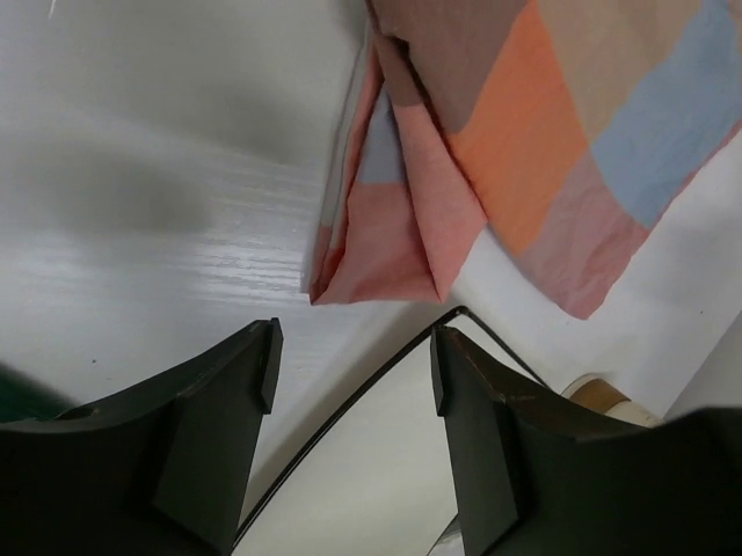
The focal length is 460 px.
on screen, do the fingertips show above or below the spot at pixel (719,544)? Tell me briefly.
The fingertips appear above the spot at pixel (719,544) in the image.
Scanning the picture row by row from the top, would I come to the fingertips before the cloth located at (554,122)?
No.
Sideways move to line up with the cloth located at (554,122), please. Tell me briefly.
0.091 m right, more or less.
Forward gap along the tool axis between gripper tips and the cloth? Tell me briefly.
0.110 m along the approach axis.
